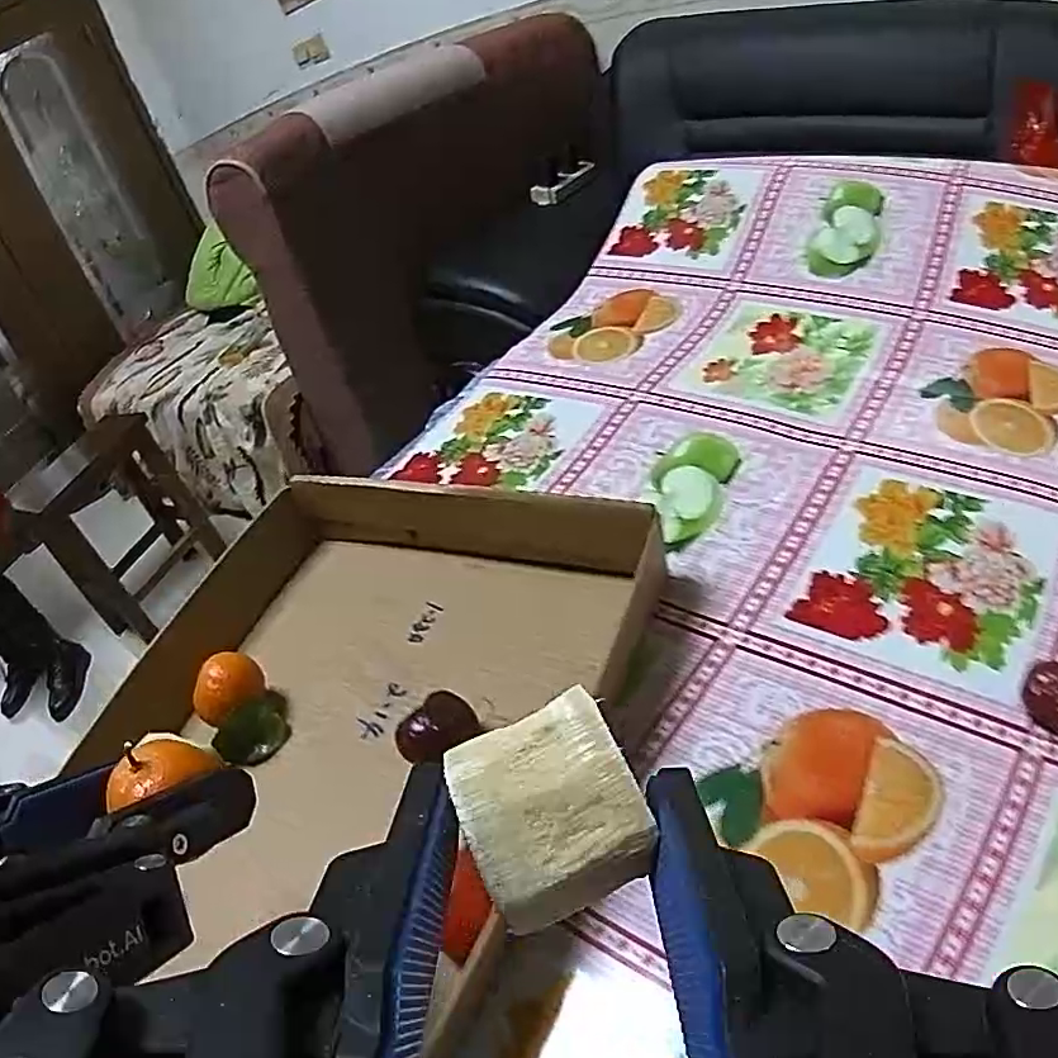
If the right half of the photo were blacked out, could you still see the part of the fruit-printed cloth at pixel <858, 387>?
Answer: no
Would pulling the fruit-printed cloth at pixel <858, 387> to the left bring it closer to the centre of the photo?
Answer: yes
